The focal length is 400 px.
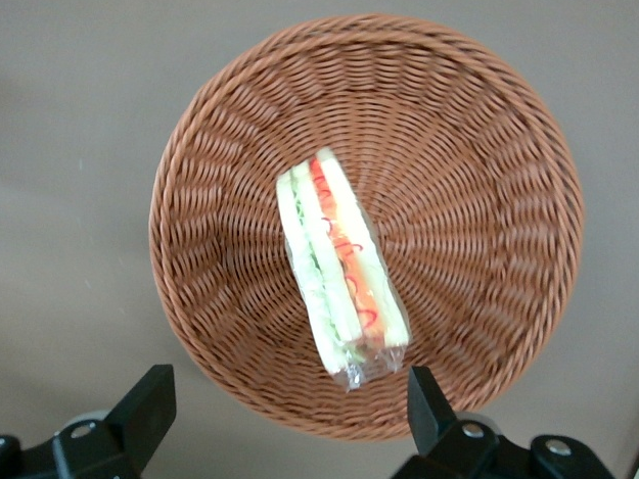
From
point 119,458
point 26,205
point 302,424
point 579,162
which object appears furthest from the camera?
point 26,205

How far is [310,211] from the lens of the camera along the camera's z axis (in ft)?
0.827

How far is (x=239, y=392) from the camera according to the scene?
286 mm

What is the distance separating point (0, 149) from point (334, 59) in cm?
27.9

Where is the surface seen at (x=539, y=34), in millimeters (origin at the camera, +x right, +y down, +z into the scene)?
(166, -155, 298)

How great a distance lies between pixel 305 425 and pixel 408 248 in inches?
6.08

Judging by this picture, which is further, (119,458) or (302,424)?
(302,424)

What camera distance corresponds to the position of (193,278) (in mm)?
293

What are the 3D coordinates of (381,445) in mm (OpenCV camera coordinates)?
(56, 185, 350)

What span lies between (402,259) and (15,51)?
344 mm

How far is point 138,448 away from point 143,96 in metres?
0.277

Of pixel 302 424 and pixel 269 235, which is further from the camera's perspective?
pixel 269 235

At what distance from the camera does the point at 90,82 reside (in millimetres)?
315

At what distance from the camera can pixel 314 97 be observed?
0.971 ft

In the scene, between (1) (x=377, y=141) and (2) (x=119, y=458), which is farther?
(1) (x=377, y=141)

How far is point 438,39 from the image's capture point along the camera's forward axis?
25.1cm

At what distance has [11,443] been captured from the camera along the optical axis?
4.42 inches

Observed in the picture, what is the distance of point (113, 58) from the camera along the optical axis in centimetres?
31.2

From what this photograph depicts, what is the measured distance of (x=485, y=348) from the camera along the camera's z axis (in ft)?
0.961

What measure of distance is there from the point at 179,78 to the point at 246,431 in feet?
0.999

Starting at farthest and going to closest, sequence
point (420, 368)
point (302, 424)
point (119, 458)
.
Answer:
1. point (302, 424)
2. point (420, 368)
3. point (119, 458)

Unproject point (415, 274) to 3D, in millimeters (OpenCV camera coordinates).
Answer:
(77, 28, 316)

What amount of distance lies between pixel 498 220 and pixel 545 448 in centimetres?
23.4
